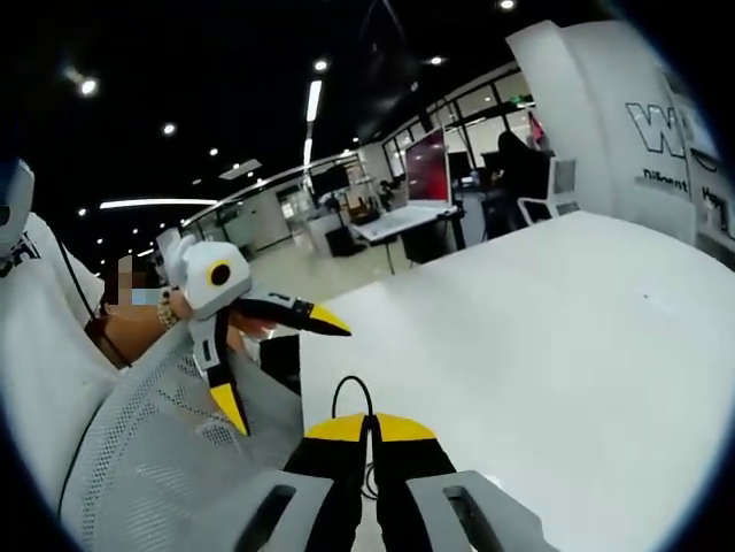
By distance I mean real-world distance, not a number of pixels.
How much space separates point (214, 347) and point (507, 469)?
0.947 ft

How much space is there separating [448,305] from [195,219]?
17.141ft

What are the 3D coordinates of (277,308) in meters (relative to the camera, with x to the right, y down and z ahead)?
(-0.099, 0.017, 0.245)

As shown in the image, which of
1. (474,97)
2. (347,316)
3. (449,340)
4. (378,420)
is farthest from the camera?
(474,97)

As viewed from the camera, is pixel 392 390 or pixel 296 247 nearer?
pixel 392 390

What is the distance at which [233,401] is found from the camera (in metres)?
0.165

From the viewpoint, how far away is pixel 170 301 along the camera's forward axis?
0.216m

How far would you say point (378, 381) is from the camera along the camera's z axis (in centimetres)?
29.8

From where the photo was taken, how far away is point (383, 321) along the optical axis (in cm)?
42.3

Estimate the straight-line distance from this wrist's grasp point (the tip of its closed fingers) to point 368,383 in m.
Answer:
0.183

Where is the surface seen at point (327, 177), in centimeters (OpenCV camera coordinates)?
(-59.7, -161.7, 311.3)

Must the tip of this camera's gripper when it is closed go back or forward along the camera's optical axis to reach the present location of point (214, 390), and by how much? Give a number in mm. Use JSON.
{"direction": "forward", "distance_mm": 41}

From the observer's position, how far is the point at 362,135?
13.425 ft

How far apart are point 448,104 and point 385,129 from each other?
5.223 feet

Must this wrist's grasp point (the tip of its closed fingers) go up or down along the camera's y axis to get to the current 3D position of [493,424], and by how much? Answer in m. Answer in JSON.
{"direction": "down", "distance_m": 0.069}

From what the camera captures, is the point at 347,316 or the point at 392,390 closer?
the point at 392,390

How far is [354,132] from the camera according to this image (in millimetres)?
3934

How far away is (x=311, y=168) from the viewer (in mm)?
4343

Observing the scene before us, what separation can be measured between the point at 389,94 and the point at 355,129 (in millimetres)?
1169

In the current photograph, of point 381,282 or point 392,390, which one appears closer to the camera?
point 392,390

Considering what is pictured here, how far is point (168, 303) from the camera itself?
215mm

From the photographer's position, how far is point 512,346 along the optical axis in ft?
0.898

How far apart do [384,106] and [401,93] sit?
43.3cm

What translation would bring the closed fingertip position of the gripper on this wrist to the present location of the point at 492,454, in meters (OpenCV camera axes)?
(0.106, 0.085, 0.038)

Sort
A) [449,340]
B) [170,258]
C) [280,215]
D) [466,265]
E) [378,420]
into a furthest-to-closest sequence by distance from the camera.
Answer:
1. [280,215]
2. [466,265]
3. [449,340]
4. [170,258]
5. [378,420]

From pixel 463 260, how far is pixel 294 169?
4.639 meters

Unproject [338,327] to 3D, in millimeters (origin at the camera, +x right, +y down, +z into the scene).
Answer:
(-33, 35, 246)
